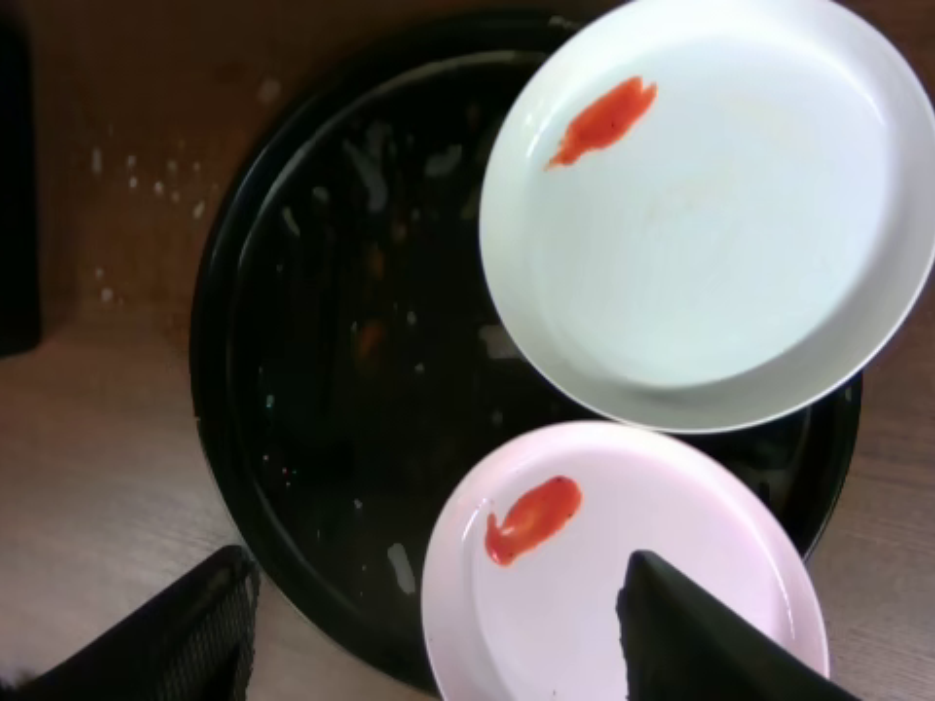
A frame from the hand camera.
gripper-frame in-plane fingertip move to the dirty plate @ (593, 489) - Right by 0.077 m / down by 0.123 m
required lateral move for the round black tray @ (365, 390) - Left
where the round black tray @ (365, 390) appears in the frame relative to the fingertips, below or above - Above
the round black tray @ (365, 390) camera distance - 0.374 m
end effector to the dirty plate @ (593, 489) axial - 0.185 m
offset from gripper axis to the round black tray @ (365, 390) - Left by 0.043 m / down by 0.107 m
